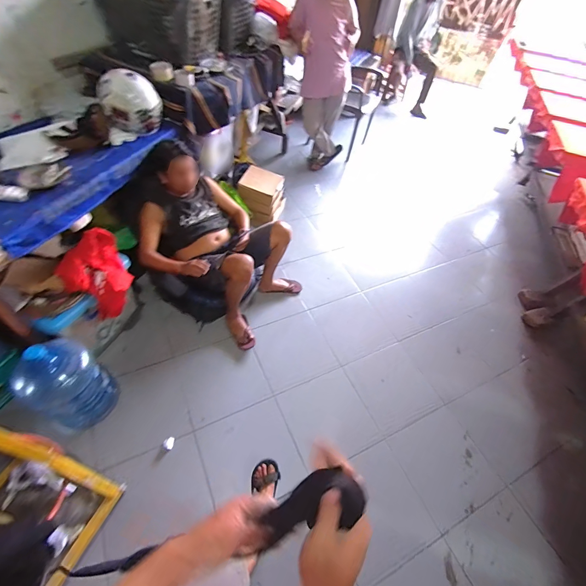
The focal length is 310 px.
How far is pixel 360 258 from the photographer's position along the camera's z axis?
233.3 centimetres

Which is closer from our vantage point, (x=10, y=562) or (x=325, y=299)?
(x=10, y=562)

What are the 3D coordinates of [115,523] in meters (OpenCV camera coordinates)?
(-0.690, 0.897, 1.197)

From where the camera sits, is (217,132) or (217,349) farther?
(217,132)

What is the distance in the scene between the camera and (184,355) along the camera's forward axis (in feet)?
5.354

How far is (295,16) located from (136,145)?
152.3 cm

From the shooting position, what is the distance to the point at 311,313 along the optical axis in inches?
71.78

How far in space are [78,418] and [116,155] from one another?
3.729 feet

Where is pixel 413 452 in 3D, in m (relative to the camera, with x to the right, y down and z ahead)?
(0.573, 0.758, 1.462)

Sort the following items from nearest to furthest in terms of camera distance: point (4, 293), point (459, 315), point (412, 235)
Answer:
point (4, 293) → point (459, 315) → point (412, 235)

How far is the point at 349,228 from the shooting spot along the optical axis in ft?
8.153

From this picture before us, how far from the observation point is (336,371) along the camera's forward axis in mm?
1625

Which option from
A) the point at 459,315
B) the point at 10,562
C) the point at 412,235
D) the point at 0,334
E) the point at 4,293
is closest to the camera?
the point at 10,562

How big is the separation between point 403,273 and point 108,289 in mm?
1882

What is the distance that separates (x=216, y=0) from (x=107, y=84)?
2.552 ft

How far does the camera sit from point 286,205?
2.480m

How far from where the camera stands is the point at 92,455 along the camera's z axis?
1.303 metres

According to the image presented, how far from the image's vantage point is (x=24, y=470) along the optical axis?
1145 mm

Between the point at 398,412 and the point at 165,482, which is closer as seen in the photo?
the point at 165,482

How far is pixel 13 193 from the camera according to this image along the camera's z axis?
110.4cm

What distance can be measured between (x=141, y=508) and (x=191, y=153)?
5.168 feet

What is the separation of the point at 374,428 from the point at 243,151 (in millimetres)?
2133

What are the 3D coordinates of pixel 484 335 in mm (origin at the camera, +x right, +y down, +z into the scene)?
(1167, 258, 1872)
